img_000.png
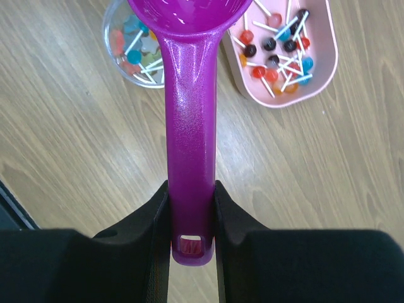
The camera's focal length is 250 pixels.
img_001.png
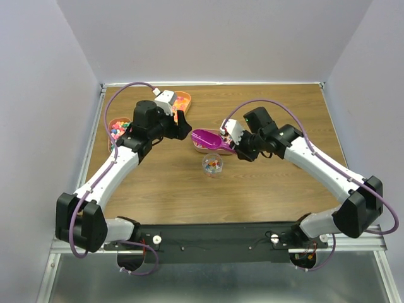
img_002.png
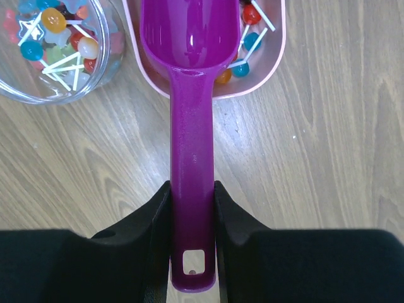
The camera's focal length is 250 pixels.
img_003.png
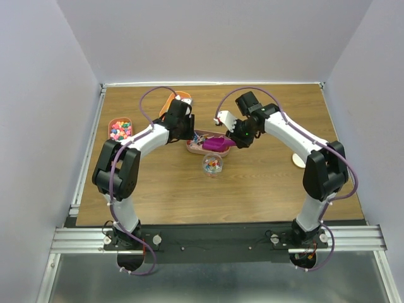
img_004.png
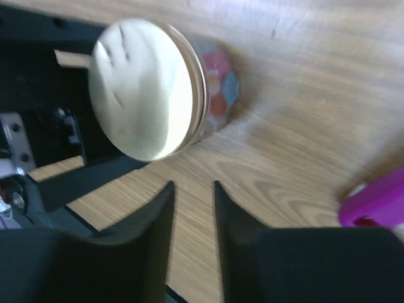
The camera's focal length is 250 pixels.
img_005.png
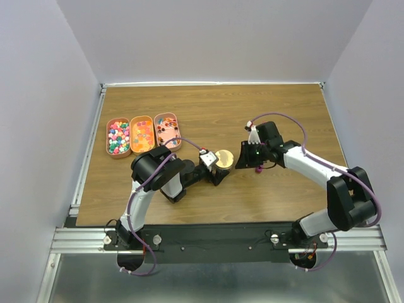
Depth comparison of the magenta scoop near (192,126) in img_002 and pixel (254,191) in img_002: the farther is pixel (254,191) in img_002.
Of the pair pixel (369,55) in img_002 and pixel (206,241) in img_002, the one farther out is pixel (369,55) in img_002.
